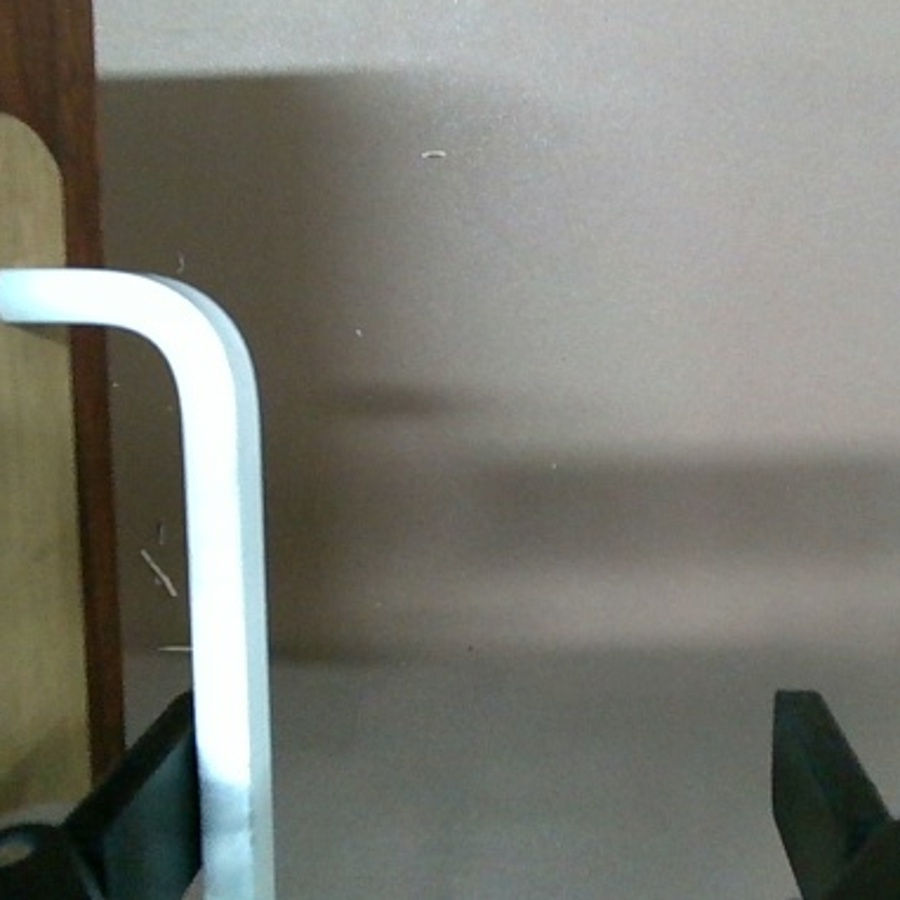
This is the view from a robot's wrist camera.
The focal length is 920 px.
**Question:** Estimate the sideways and vertical offset of the smooth white handle from the gripper's line of sight. In mm, please.
**Answer:** left: 41 mm / up: 70 mm

